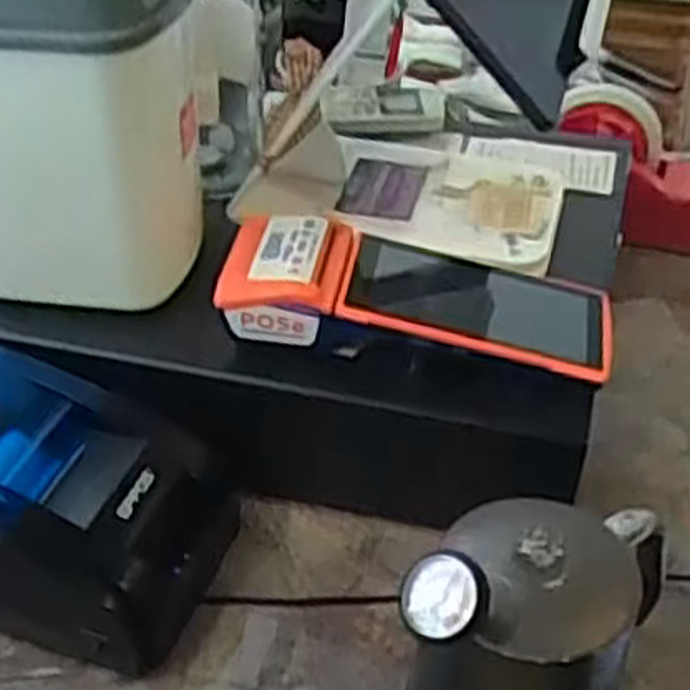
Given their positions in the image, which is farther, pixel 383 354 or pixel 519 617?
pixel 383 354

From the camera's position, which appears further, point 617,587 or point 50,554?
point 50,554

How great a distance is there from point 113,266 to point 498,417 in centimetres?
23.4

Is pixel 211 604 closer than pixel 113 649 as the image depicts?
No

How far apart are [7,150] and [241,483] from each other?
231 millimetres

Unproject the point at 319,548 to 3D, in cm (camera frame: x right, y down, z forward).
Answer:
(-1.6, 12.4, 63.8)

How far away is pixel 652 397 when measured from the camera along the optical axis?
750 mm

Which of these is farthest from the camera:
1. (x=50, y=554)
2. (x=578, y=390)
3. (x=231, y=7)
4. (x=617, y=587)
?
(x=231, y=7)

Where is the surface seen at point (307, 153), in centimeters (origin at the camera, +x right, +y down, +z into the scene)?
(-2.5, -12.2, 70.9)

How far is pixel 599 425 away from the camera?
724 mm

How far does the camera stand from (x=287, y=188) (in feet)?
2.317

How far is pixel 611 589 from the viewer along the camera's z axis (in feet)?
1.495

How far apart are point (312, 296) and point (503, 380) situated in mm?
116

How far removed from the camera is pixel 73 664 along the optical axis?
56.1 cm

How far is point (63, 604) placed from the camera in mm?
533

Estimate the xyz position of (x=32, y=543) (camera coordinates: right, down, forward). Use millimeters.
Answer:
(-158, 100, 528)

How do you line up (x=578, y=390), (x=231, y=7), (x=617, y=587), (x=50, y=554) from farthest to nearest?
(x=231, y=7)
(x=578, y=390)
(x=50, y=554)
(x=617, y=587)

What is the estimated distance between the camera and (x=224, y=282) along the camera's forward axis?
0.594 m

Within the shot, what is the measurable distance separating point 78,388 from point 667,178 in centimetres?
51.2

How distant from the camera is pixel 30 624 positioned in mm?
555

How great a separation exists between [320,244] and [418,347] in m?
0.082

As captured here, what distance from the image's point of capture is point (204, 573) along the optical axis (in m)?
0.598
